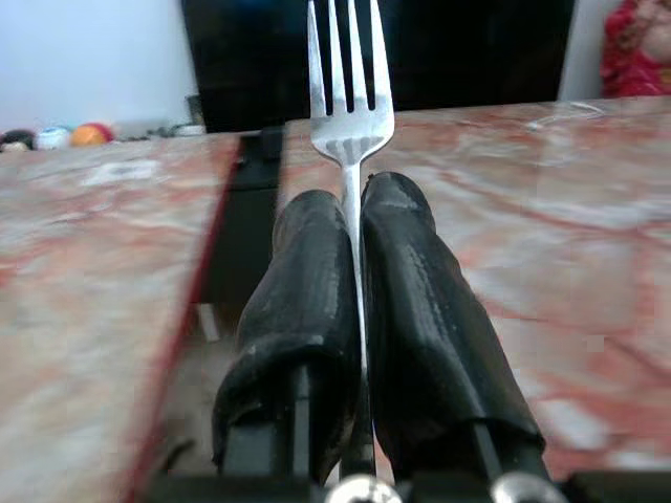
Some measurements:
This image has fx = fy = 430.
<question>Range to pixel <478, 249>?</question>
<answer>approx. 0.367 metres</answer>
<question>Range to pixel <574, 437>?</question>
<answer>approx. 0.201 metres</answer>
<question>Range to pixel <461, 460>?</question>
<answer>approx. 0.066 metres</answer>
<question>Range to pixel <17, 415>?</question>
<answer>approx. 0.241 metres</answer>
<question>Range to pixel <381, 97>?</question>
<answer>approx. 0.115 metres</answer>
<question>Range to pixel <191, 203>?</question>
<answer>approx. 0.524 metres</answer>
